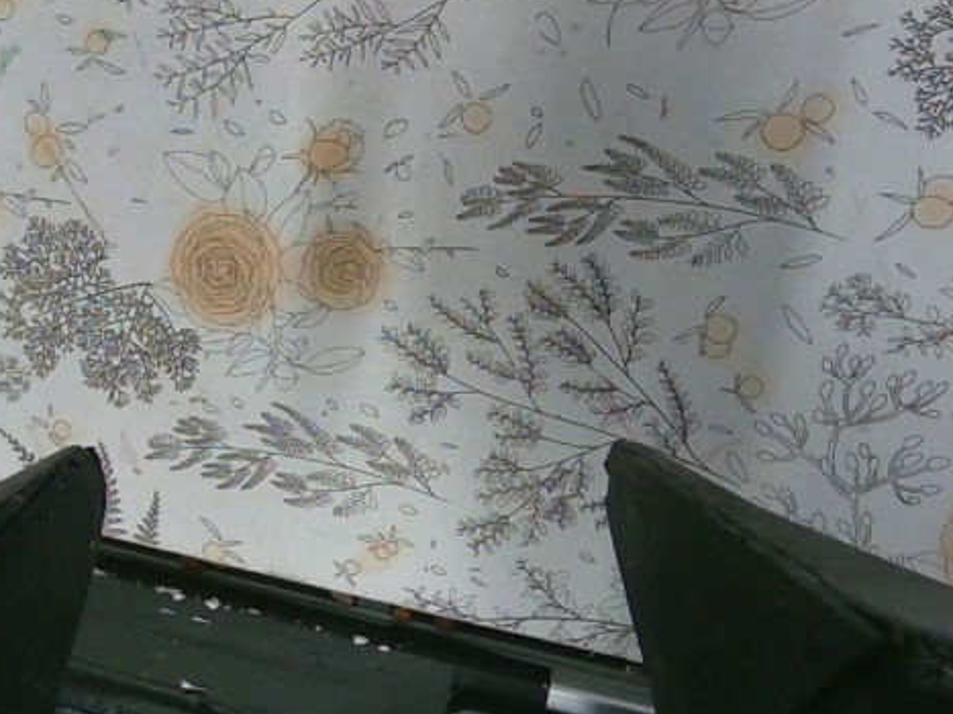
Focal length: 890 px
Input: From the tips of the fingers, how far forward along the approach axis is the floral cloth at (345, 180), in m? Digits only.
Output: 0.147
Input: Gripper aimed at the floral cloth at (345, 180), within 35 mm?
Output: No.
